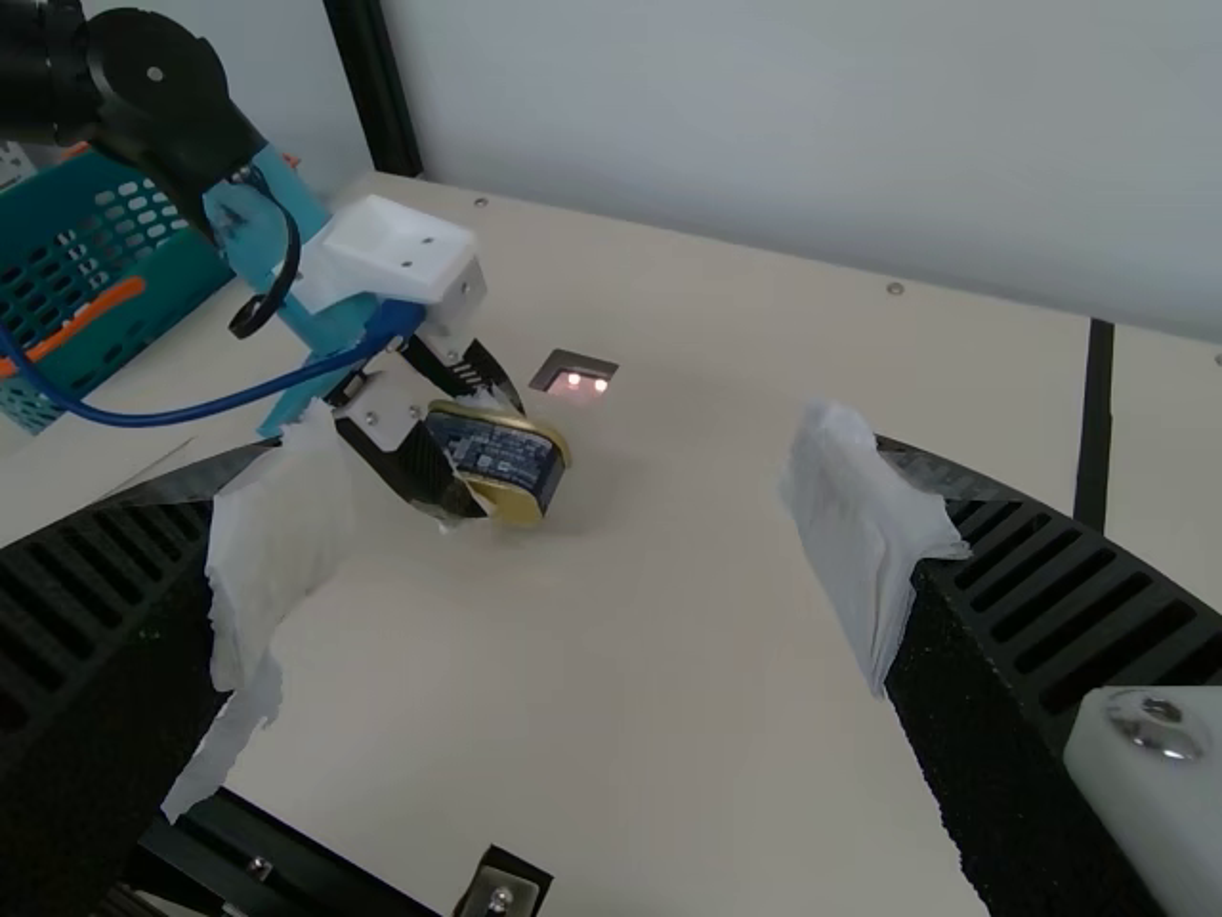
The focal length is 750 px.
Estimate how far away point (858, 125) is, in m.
0.649
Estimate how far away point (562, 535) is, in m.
0.529
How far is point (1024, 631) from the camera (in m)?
0.074
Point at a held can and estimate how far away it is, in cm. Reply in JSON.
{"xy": [501, 459], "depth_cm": 44.3}
